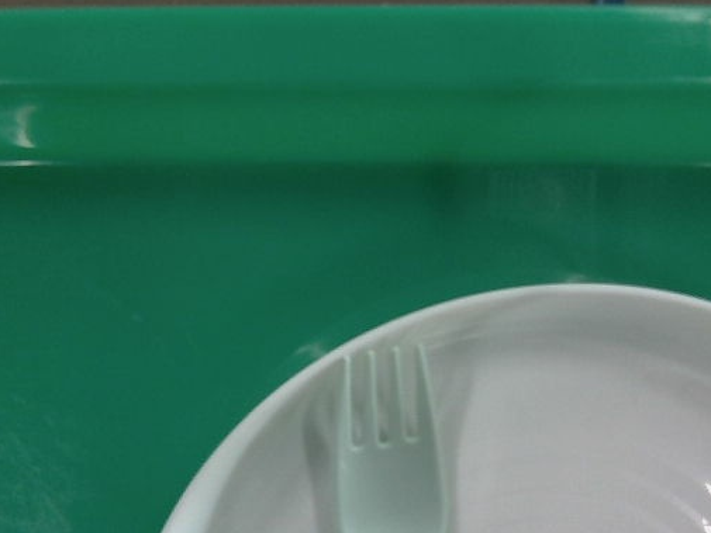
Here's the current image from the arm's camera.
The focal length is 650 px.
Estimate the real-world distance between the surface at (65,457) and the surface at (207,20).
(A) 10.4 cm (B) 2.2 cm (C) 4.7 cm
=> (A) 10.4 cm
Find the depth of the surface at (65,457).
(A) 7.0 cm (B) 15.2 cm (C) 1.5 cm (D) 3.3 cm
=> (B) 15.2 cm
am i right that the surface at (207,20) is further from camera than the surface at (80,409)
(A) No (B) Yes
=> (A) No
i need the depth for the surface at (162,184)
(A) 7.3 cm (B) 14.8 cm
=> (B) 14.8 cm
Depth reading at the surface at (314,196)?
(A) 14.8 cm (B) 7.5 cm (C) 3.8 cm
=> (A) 14.8 cm
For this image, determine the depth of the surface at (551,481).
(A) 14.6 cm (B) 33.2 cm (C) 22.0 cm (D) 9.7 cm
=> (A) 14.6 cm
